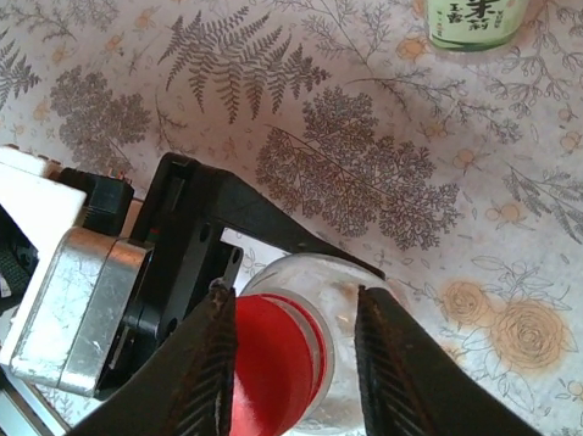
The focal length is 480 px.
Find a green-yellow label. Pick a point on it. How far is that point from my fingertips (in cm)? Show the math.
Where the fingertips would meet: at (298, 313), depth ≈ 9.6 cm
Green-yellow label: at (472, 15), depth ≈ 27.1 cm
Ahead = object depth - fingertip depth = 27.1 - 9.6 = 17.5 cm
Right of the fingertips ≈ 10.4 cm
Down from the fingertips ≈ -11.2 cm
Total distance = √(ahead² + right² + down²) = √(17.5² + 10.4² + (-11.2)²) = 23.2 cm
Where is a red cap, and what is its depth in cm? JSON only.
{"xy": [279, 369], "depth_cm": 10.2}
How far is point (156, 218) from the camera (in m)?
0.19
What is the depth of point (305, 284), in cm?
15.2
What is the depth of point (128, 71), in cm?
43.4
